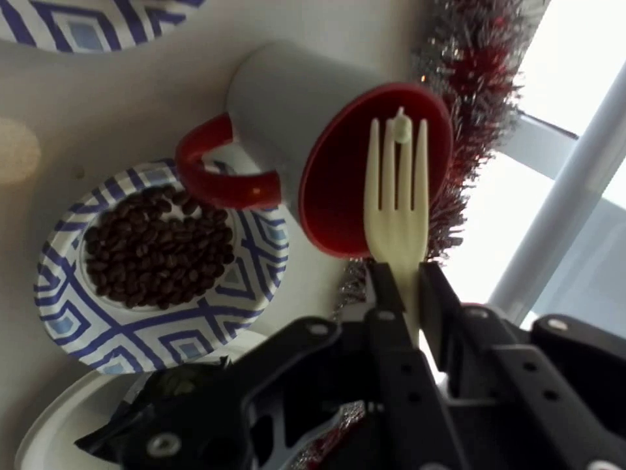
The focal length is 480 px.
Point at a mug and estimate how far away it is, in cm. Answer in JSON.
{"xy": [291, 98], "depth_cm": 21.9}
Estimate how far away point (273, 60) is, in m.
0.254
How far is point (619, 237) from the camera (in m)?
0.420
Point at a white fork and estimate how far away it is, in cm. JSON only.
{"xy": [398, 238], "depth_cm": 16.9}
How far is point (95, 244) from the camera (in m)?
0.277
